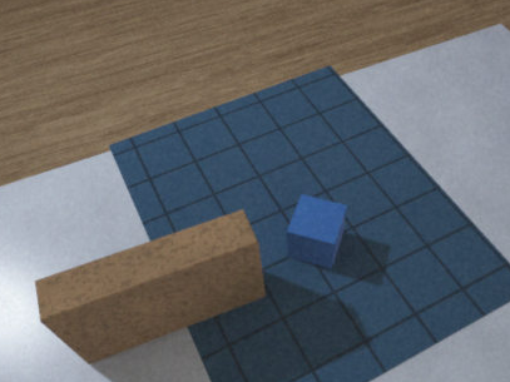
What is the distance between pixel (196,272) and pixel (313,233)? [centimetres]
10
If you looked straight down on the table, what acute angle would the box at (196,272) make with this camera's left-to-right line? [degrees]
20
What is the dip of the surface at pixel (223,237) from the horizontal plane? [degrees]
0
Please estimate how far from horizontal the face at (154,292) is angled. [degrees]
90
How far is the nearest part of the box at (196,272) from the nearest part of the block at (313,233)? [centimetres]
3
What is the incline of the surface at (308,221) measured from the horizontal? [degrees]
0
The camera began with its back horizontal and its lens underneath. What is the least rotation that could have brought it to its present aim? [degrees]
38
